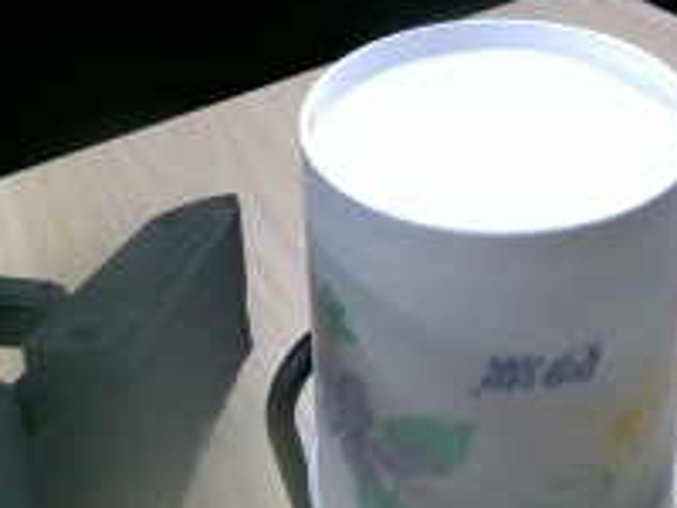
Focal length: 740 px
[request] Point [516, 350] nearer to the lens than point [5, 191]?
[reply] yep
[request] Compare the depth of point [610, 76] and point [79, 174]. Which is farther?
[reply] point [79, 174]
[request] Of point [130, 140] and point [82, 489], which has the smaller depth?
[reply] point [82, 489]
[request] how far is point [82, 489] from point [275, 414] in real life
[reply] 88 mm
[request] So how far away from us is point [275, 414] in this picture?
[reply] 161 mm
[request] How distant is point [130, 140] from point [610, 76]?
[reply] 412 mm
